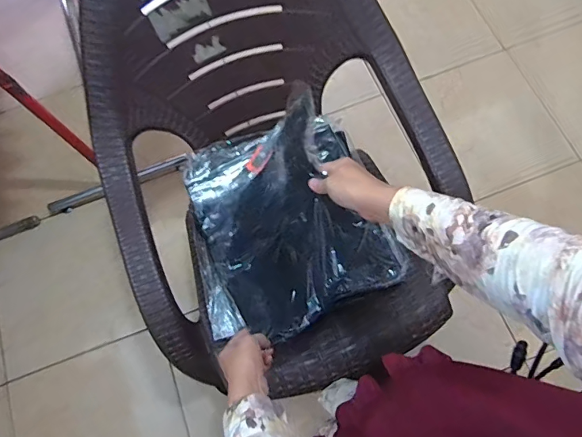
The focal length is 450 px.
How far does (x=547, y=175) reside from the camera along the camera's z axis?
123.0 centimetres

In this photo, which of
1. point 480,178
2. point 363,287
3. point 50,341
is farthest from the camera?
point 480,178

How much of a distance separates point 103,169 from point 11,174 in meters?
0.784

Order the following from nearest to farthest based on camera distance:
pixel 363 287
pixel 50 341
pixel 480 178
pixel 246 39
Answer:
pixel 363 287 → pixel 246 39 → pixel 50 341 → pixel 480 178

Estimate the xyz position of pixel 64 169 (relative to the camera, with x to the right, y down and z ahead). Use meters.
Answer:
(-0.701, -0.152, 1.387)

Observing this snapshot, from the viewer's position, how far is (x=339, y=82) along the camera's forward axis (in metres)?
1.347

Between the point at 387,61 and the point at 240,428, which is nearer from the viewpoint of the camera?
the point at 240,428

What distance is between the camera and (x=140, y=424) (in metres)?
1.130

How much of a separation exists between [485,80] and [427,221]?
3.480 ft

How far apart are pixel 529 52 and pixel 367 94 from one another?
0.487 meters

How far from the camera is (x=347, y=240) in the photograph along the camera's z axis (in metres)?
0.587

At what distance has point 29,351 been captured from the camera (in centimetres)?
113.3

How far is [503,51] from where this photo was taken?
1327 millimetres

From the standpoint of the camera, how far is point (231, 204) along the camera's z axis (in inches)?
32.71

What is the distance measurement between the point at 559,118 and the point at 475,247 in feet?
3.525

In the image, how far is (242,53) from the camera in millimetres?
824

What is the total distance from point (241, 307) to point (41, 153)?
1047mm

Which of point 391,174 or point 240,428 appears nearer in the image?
point 240,428

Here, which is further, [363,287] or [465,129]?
[465,129]

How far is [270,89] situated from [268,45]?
0.091 m

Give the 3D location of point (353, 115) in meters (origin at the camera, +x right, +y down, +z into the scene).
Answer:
(0.187, -0.308, 1.345)

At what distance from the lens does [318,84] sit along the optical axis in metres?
0.849

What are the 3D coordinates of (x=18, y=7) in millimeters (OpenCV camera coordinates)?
(-970, -753, 1599)
